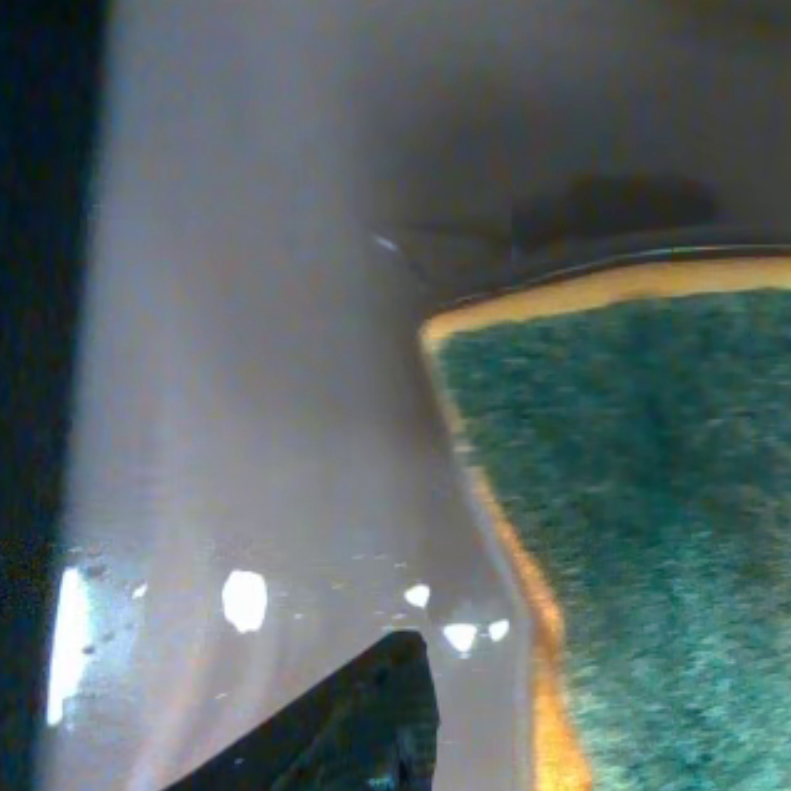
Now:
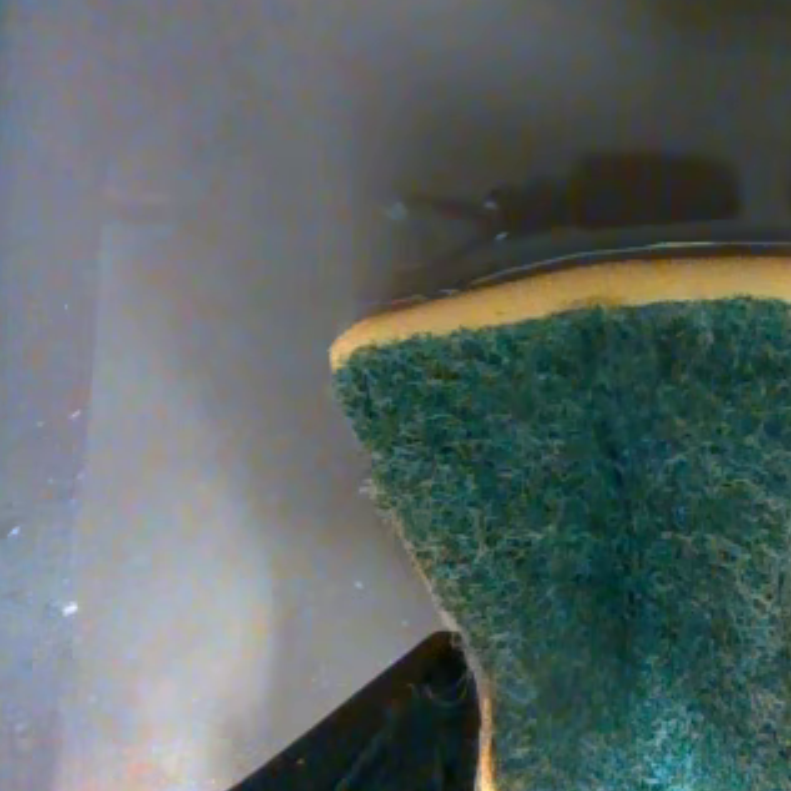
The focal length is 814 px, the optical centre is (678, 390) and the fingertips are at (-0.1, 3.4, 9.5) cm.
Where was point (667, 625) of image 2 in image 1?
[705, 566]
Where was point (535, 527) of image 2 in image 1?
[597, 482]
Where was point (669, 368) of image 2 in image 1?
[707, 347]
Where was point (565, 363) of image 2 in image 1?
[621, 344]
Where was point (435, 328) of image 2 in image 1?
[514, 316]
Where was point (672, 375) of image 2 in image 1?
[709, 353]
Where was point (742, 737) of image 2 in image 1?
[771, 657]
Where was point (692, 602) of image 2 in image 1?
[726, 545]
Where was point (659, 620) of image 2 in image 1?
[698, 562]
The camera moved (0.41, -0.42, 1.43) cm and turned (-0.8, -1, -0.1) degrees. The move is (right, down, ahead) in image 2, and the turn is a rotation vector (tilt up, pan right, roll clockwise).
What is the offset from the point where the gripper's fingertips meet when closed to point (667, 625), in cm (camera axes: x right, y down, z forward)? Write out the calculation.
Match in image 1: (705, 566)
Lens distortion: small
With the camera's turn undone = (705, 566) rotated by (0.8, 1, 0.1) degrees = (719, 554)
Parallax in y = 554 - 625 = -71 px
Pixels from centre = 554 - 390 = 164 px
Depth = (focal length × move down - pixels from centre × move ahead) / parallax = (814 × (-0.42) - 164 × 1.43) / (-71) = (-341.88 - 234.52) / (-71) = -576.4 / (-71) = 8.1 cm
Right of the camera = (x - centre x) × depth / focal length = (667 - 678) × 8.1 / 814 = -0.1 cm
Down from the camera = (y - centre y) × depth / focal length = (625 - 390) × 8.1 / 814 = 2.3 cm
From the fingertips = (right, down, depth) - fingertips = (-0.1, 2.3, 8.1) - (-0.1, 3.4, 9.5) = (0.0, -1.1, -1.4) cm
Would closing now pinch that exact spot? maybe
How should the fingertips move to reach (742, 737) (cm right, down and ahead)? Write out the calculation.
Match in image 1: (771, 657)
Lens distortion: small
With the camera's turn undone = (771, 657) rotated by (0.8, 1, 0.1) degrees = (785, 645)
Parallax in y = 645 - 737 = -92 px
Pixels from centre = 645 - 390 = 255 px
Depth = (focal length × move down - pixels from centre × move ahead) / parallax = (814 × (-0.42) - 255 × 1.43) / (-92) = (-341.88 - 364.65) / (-92) = -706.53 / (-92) = 7.7 cm
Right of the camera = (x - centre x) × depth / focal length = (742 - 678) × 7.7 / 814 = 0.6 cm
Down from the camera = (y - centre y) × depth / focal length = (737 - 390) × 7.7 / 814 = 3.3 cm
From the fingertips = (right, down, depth) - fingertips = (0.6, 3.3, 7.7) - (-0.1, 3.4, 9.5) = (0.7, -0.1, -1.8) cm
Would closing now pinch that exact spot? yes
